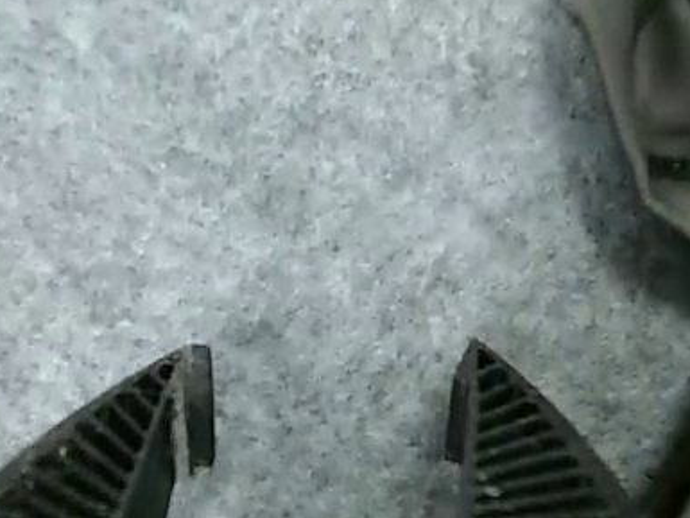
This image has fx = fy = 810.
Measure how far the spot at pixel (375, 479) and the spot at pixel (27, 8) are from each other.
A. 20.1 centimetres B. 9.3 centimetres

B.

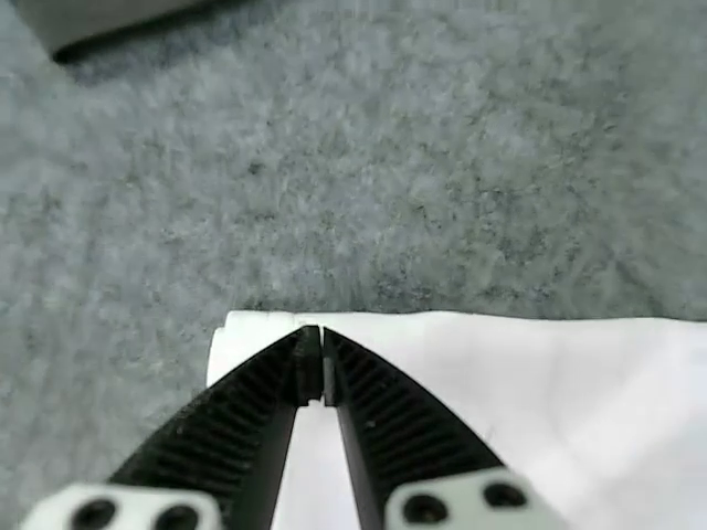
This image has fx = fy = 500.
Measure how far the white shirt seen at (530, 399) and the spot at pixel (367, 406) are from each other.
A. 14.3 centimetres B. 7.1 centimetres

B.

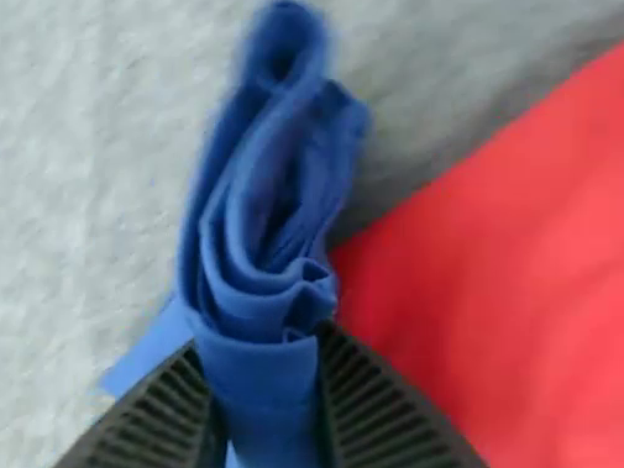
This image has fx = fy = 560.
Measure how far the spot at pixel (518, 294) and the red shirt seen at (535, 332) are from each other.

1.3 centimetres

